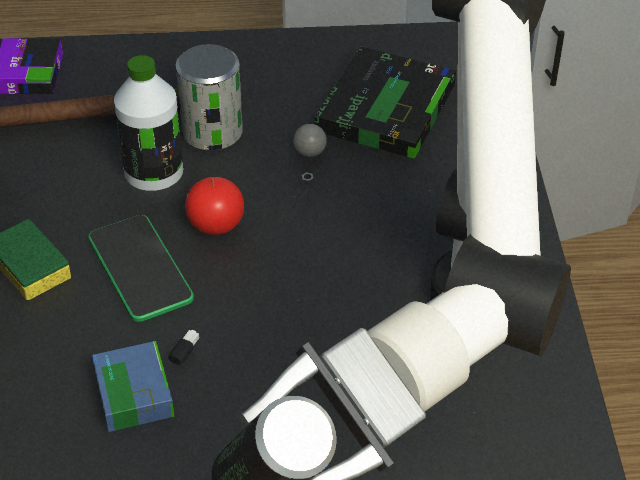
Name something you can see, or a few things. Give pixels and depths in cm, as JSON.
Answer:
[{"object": "bottle", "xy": [148, 127], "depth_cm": 144.8}]

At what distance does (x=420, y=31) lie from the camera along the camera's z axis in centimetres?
173.7

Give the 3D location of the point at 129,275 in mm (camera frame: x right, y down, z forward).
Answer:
(-207, 39, 1409)

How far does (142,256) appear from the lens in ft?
4.69

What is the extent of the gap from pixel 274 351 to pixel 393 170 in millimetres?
310

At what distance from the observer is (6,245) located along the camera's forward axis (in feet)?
4.64

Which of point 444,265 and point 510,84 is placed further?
point 444,265

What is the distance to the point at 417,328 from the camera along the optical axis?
901mm

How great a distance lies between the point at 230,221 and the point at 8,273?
0.810 ft

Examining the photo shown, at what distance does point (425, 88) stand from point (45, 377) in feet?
1.97

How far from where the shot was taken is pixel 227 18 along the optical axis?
3348 millimetres

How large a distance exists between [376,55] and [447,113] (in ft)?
0.41

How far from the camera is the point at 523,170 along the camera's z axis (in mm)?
973

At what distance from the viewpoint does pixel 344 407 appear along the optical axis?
890 millimetres

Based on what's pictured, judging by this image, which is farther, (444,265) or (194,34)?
(194,34)

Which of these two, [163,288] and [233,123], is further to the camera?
[233,123]

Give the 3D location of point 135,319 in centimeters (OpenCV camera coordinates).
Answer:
(-19.5, 8.4, 136.9)

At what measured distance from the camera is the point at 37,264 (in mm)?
1394
